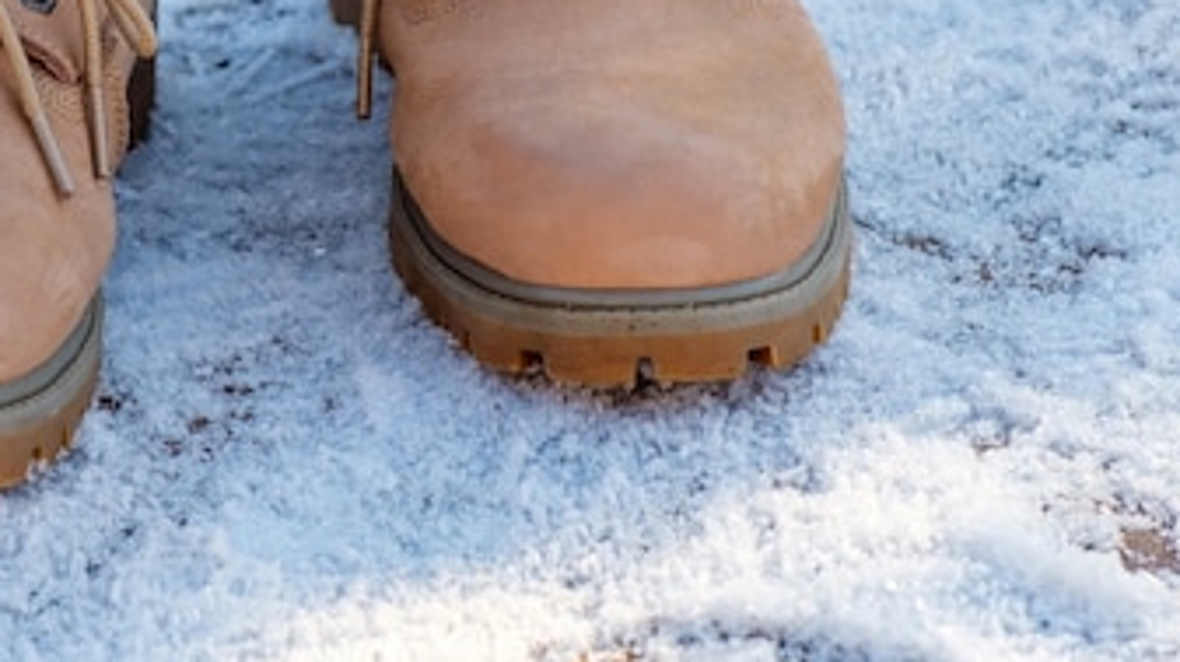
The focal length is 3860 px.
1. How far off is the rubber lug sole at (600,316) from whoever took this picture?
921 mm.
